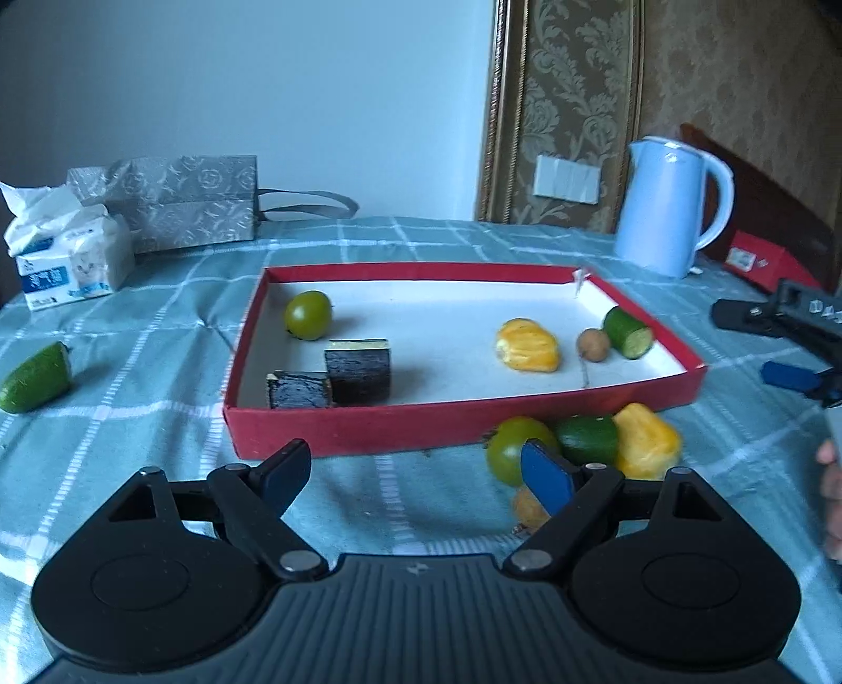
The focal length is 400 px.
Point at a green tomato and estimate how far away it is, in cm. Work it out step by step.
Pixel: (308, 312)
Edges: (307, 291), (307, 340)
Size in the image = 340 - 291 = 49 px
Real size: about 3.4 cm
Distance from the camera = focal length * real size / size in the image = 400 * 3.4 / 49 = 27.8 cm
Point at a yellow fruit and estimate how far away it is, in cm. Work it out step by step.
Pixel: (524, 345)
Edges: (496, 342), (557, 347)
Size in the image = sqrt((557 - 496)^2 + (347 - 342)^2) = 61 px
Real size: about 4.4 cm
Distance from the camera = focal length * real size / size in the image = 400 * 4.4 / 61 = 28.9 cm
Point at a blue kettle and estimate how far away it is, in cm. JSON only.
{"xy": [659, 227], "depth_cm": 54.5}
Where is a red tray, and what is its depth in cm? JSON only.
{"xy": [440, 317], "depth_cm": 32.7}
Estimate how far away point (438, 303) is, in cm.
34.5
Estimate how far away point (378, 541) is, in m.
0.149
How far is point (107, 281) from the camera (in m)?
0.320
